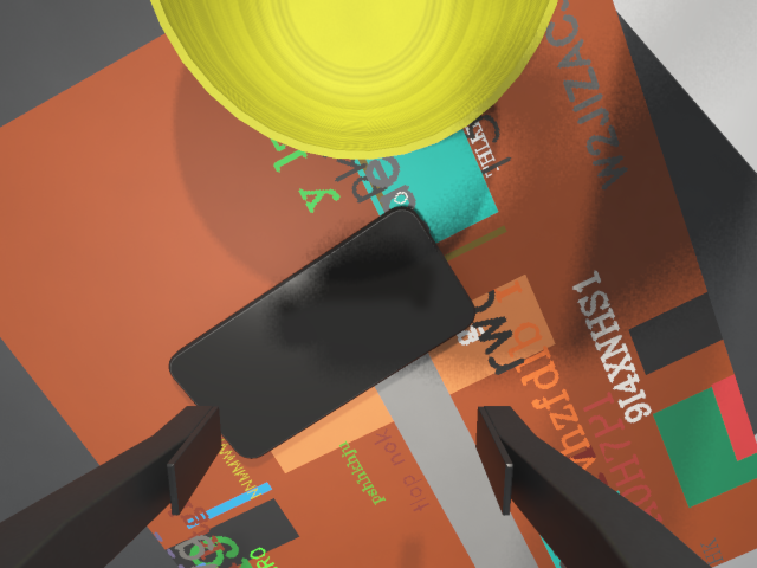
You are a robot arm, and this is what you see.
The distance from the fingertips to the surface at [691, 418] is 0.227 meters.
My fingers reach the phone at [325, 334] once I move 0.018 meters left, 0.007 meters up and 0.081 meters forward.
The forward offset of the surface at [134, 408] from the gripper's fingertips along the approach axis is 0.086 meters.
Your fingertips get to the surface at [519, 137] if you move the hand 0.081 meters right, 0.106 meters up and 0.090 meters forward.
